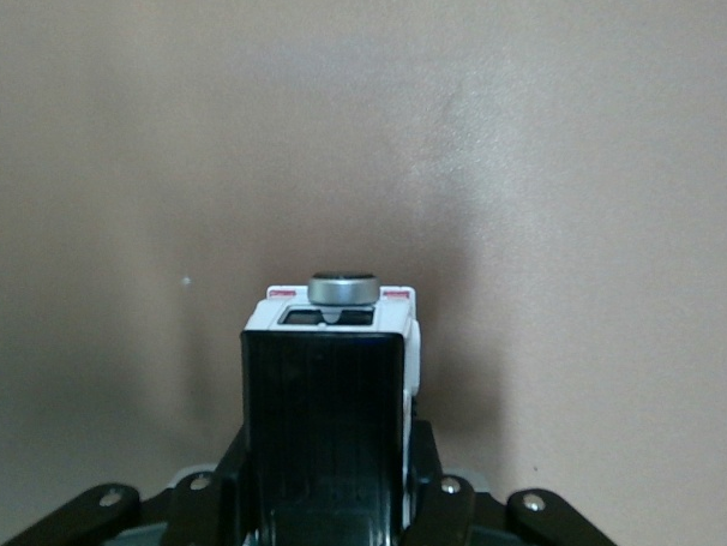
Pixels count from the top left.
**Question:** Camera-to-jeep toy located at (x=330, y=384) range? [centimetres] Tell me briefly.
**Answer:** Depth: 12.0 centimetres.

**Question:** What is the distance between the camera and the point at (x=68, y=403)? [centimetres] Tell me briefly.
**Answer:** About 18.4 centimetres from the camera.

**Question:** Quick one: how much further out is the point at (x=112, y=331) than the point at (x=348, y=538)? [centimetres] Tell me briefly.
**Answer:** Around 5.8 centimetres deeper.

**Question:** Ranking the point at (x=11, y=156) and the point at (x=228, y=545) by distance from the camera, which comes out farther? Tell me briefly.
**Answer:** The point at (x=11, y=156) is farther.

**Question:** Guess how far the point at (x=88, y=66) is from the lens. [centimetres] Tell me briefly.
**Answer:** Estimated at 16.8 centimetres.

